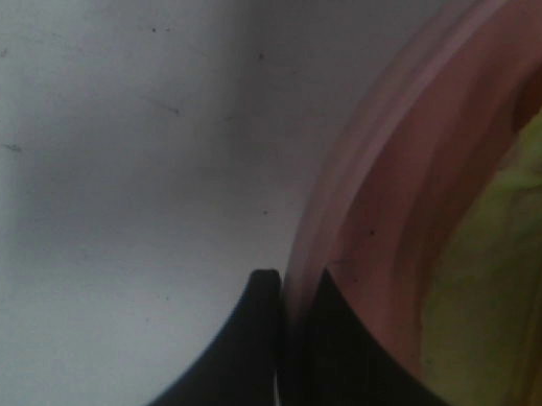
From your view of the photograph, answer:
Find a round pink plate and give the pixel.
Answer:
(390, 150)

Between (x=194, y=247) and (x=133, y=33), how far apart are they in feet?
0.229

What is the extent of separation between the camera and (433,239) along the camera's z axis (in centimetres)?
13.2

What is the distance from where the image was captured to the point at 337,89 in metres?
0.167

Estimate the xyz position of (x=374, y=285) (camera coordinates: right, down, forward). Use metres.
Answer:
(0.026, 0.021, 0.132)

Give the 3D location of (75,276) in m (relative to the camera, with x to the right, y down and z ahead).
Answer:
(-0.060, 0.022, 0.165)

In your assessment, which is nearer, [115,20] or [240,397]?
[240,397]

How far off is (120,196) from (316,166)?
6.4cm

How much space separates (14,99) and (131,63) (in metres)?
0.032

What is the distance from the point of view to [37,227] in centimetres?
15.6

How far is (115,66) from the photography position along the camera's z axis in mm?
145

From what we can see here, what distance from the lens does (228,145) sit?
0.163 m

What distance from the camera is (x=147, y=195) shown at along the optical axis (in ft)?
0.531

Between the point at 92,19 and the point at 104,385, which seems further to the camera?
the point at 104,385

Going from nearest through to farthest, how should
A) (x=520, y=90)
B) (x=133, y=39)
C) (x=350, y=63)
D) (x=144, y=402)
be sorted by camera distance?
(x=520, y=90) < (x=133, y=39) < (x=350, y=63) < (x=144, y=402)

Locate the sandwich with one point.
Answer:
[520,256]

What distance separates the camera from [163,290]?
0.176 m

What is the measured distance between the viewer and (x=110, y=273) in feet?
0.551

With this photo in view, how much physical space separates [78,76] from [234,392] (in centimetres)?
10.5
